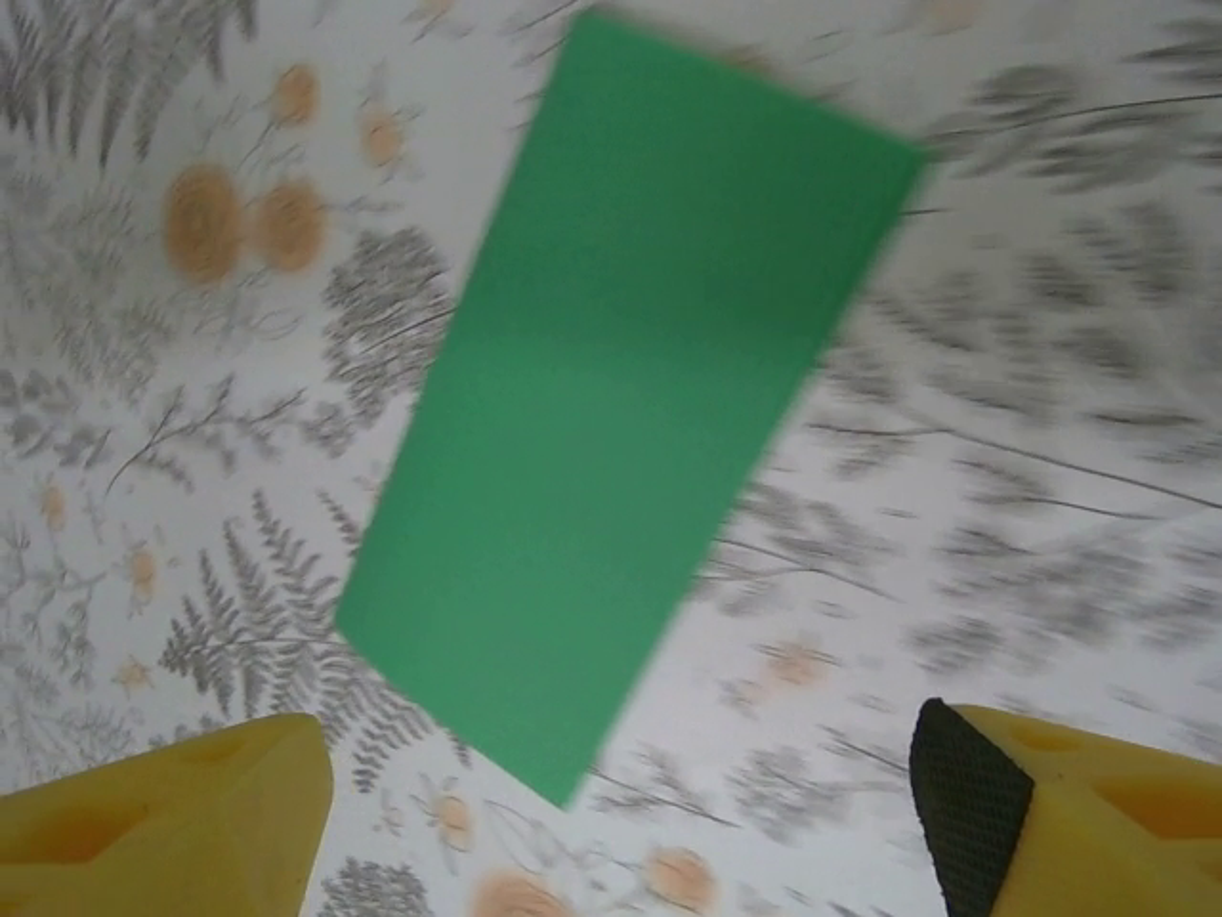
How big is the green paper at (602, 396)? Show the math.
Physical span: about 19.6 cm
Opposite edges: (445, 725), (755, 80)
Span in the image = sqrt((755 - 445)^2 + (725 - 80)^2) = 716 px
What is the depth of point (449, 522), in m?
0.218
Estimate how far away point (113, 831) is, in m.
0.069
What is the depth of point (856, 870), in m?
0.178
